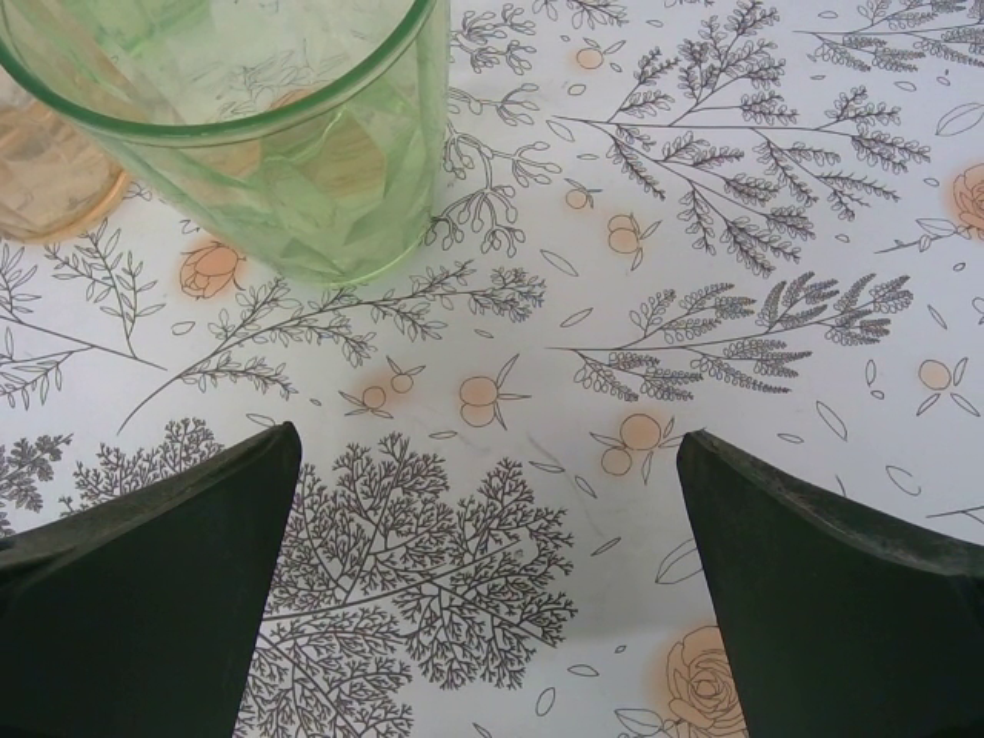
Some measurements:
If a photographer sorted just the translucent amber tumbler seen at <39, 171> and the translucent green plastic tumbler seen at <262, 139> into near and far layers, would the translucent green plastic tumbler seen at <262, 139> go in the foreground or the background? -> The foreground.
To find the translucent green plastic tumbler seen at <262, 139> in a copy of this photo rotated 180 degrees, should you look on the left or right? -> Right.
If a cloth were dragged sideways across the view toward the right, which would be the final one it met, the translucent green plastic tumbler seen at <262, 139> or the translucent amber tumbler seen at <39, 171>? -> The translucent green plastic tumbler.
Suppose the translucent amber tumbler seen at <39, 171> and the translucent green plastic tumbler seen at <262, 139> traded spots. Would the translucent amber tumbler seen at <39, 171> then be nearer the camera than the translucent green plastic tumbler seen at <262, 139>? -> Yes.
